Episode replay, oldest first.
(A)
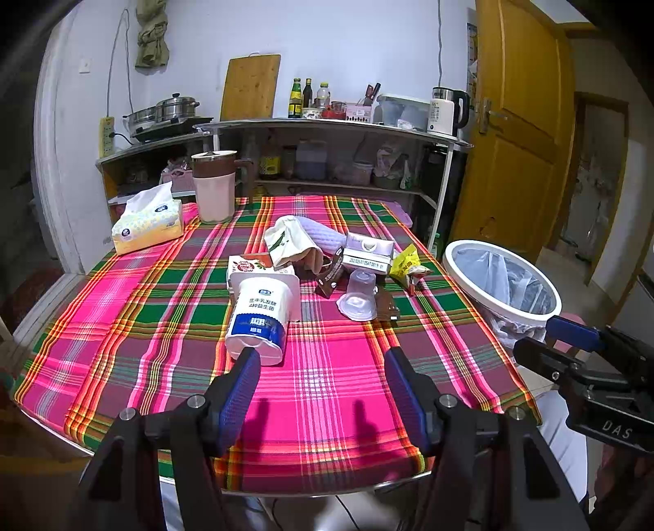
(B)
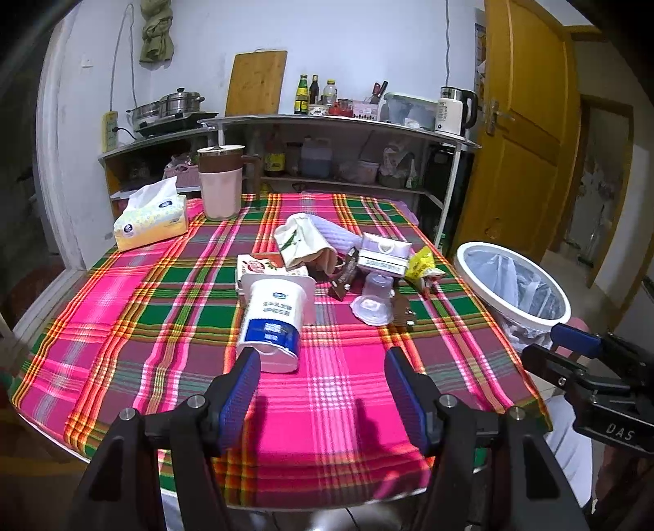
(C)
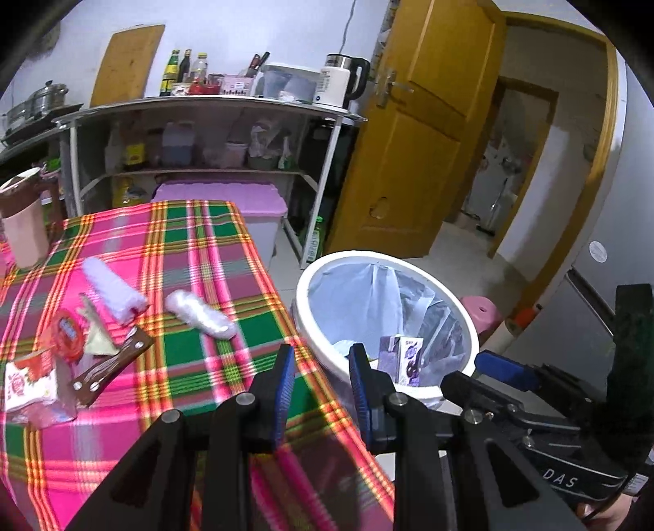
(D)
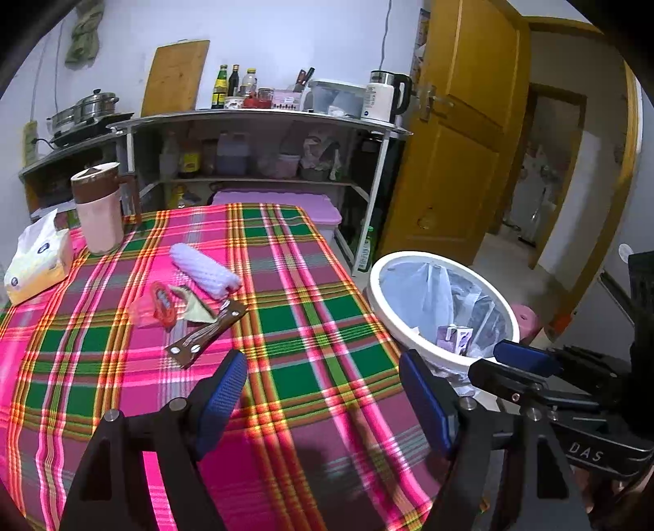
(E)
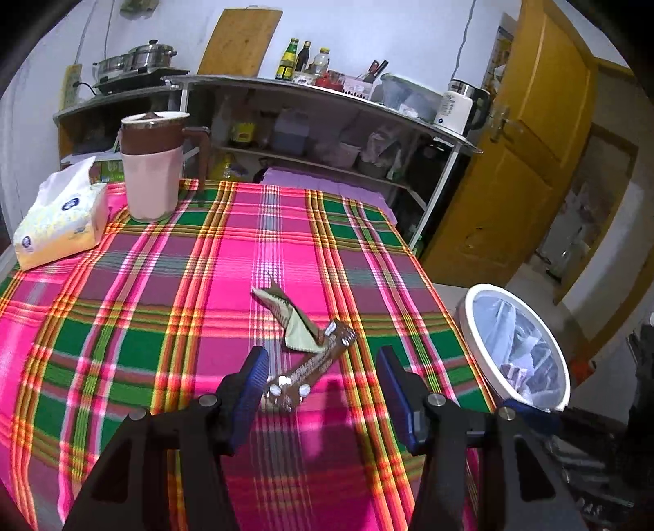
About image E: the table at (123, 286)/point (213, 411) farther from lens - The table at (123, 286)
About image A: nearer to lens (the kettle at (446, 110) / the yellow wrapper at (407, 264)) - The yellow wrapper
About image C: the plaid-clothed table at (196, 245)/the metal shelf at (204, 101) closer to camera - The plaid-clothed table
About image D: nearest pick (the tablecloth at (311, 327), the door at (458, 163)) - The tablecloth
